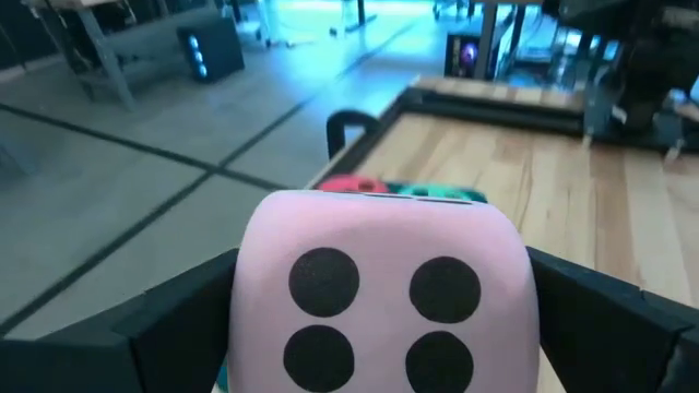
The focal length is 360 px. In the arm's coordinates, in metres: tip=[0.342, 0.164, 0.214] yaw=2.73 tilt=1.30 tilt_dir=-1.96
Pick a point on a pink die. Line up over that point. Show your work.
Pink die: pixel (384, 298)
Going straight down, the gripper lands at: (384, 261)
Gap right in the image ≈ -0.002 m
Gap up in the image ≈ -0.024 m
Image right, in the arm's axes = (cos(yaw), sin(yaw)) = (cos(2.73), sin(2.73)) = (-0.916, 0.400)
Image up, in the arm's axes = (-sin(yaw), cos(yaw)) = (-0.400, -0.916)
Move = gap right × image right + gap up × image up = -0.002 × (-0.916, 0.400) + (-0.024) × (-0.400, -0.916) = (0.011, 0.021) m
New position = tip + move = (0.342, 0.164) + (0.011, 0.021) = (0.353, 0.185) m
Distance to move = √(0.011² + 0.021²) = 0.024 m
Lined up before moving (within 0.02 m)? 0.024 ≥ 0.02, so no
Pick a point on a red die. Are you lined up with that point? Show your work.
Red die: pixel (343, 183)
Going straight down, the gripper lands at: (384, 261)
Gap right in the image ≈ -0.032 m
Gap up in the image ≈ 0.240 m
Image right, in the arm's axes = (cos(yaw), sin(yaw)) = (cos(2.73), sin(2.73)) = (-0.916, 0.400)
Image up, in the arm's axes = (-sin(yaw), cos(yaw)) = (-0.400, -0.916)
Move = gap right × image right + gap up × image up = -0.032 × (-0.916, 0.400) + 0.240 × (-0.400, -0.916) = (-0.067, -0.233) m
New position = tip + move = (0.342, 0.164) + (-0.067, -0.233) = (0.275, -0.069) m
Distance to move = √((-0.067)² + (-0.233)²) = 0.242 m
Lined up (within 0.02 m)? 0.242 ≥ 0.02, so no
